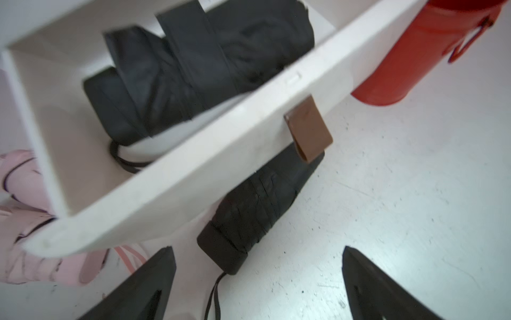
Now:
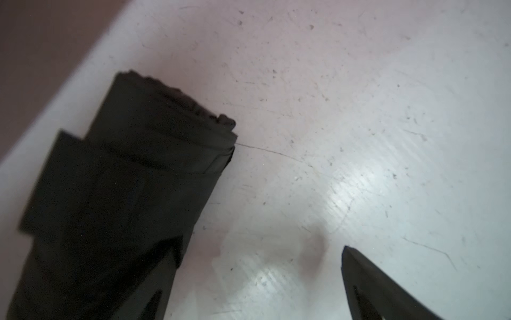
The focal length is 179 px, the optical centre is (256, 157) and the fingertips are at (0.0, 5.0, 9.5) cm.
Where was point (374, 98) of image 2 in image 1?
[417, 176]
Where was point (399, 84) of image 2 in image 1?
[430, 171]
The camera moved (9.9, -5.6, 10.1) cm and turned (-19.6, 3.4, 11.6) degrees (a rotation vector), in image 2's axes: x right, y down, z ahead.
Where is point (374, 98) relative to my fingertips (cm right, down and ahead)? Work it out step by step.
Same point in image 1: (417, 176)
Lens distortion: small
Corrected for the turn = (417, 176) rotated by (19.6, -3.4, -11.6) degrees = (401, 82)
Shift in x = 401 − 374 = 27 px
Pixels from centre = 401 − 256 = 145 px
Depth = (focal length × move right − pixels from centre × move ahead) ÷ shift = (179 × 9.9 − 145 × 10.1) ÷ 27 = (1772.1 − 1464.5) ÷ 27 = 307.6 ÷ 27 = 11.4 cm
Right of the camera ≈ 7.5 cm
Down from the camera ≈ -3.6 cm
From the fingertips = (right, down, depth) − fingertips = (7.5, -3.6, 11.4) − (0.0, 5.0, 9.5) = (7.5, -8.6, 1.9) cm
Between the fingers? no
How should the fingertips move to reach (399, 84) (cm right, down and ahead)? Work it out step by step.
Same point in image 1: (430, 171)
Lens distortion: small
Corrected for the turn = (430, 171) rotated by (19.6, -3.4, -11.6) degrees = (414, 75)
Shift in x = 414 − 399 = 15 px
Pixels from centre = 414 − 256 = 158 px
Depth = (focal length × move right − pixels from centre × move ahead) ÷ shift = (179 × 9.9 − 158 × 10.1) ÷ 15 = (1772.1 − 1595.8) ÷ 15 = 176.3 ÷ 15 = 11.8 cm
Right of the camera ≈ 9.4 cm
Down from the camera ≈ -4.5 cm
From the fingertips = (right, down, depth) − fingertips = (9.4, -4.5, 11.8) − (0.0, 5.0, 9.5) = (9.4, -9.5, 2.3) cm
Between the fingers? no
